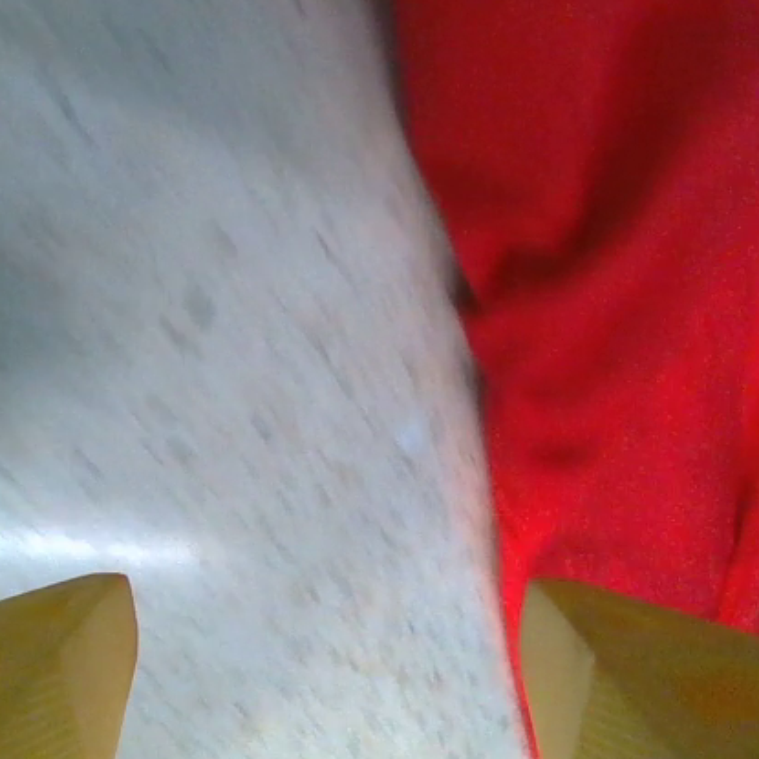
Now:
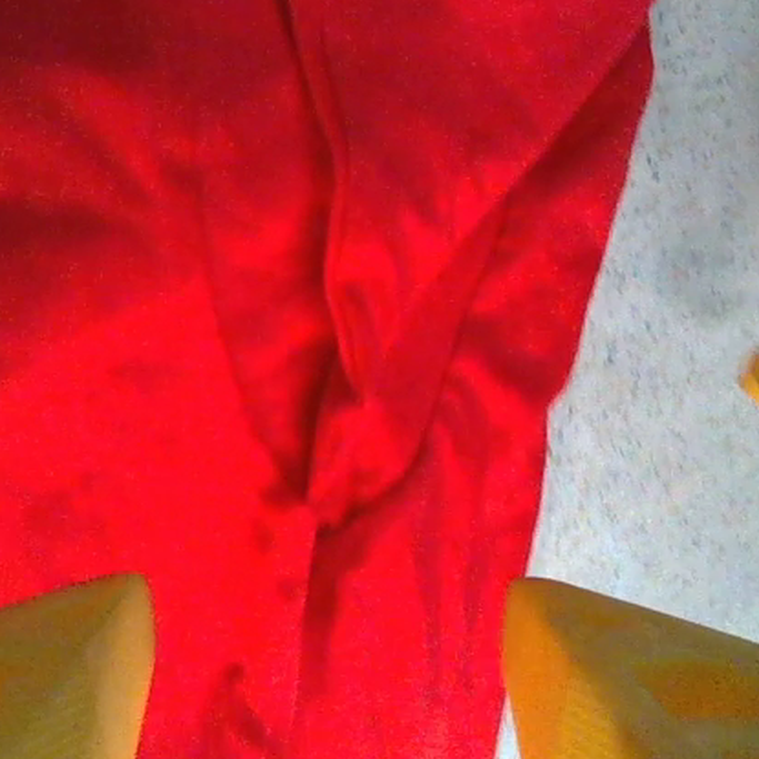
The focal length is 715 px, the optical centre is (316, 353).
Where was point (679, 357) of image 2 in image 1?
out of view
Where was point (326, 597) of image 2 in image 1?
out of view
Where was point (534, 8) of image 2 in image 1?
out of view
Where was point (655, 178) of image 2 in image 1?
out of view
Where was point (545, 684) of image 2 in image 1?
on the gripper
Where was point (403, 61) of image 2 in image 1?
out of view
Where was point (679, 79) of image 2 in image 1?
out of view
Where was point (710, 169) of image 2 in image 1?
out of view
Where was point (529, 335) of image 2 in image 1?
out of view
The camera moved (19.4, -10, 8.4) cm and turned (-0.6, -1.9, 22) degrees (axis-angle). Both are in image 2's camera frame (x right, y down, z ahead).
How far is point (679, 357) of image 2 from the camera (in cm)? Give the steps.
In image 1: out of view, so can't triangulate
Depth by eye ≈ 28.6 cm
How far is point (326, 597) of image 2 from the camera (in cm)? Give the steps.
In image 1: out of view, so can't triangulate
Depth by eye ≈ 17.5 cm
